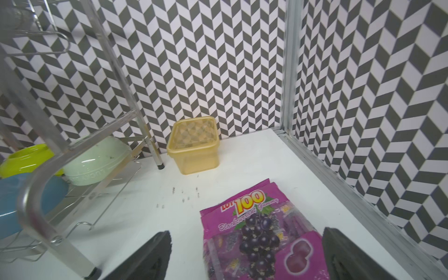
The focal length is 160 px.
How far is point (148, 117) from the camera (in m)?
0.443
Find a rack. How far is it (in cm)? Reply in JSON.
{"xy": [49, 243], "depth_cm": 17.6}
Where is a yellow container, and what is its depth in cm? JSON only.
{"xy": [196, 135], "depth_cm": 47.4}
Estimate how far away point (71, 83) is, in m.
0.364
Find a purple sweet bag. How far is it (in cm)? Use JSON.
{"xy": [262, 241], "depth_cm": 19.1}
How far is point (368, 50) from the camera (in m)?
0.279
